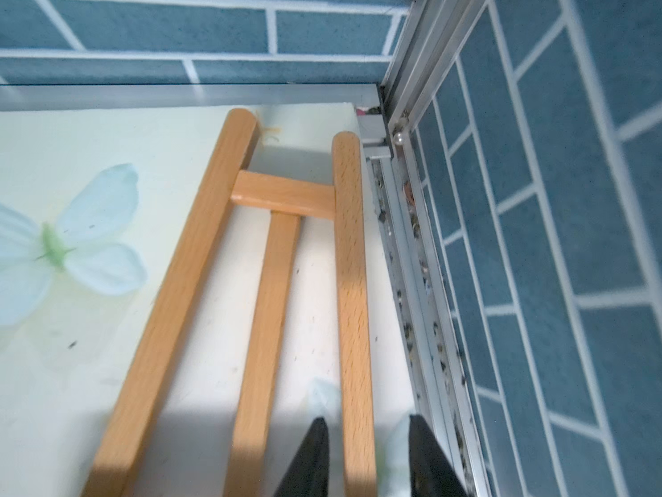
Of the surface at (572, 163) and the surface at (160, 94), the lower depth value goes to the surface at (572, 163).
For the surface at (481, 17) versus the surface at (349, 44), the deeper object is the surface at (349, 44).
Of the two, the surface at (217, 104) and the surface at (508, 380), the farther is the surface at (217, 104).
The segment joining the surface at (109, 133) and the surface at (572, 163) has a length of 292 mm.
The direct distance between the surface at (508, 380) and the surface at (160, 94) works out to 328 mm.
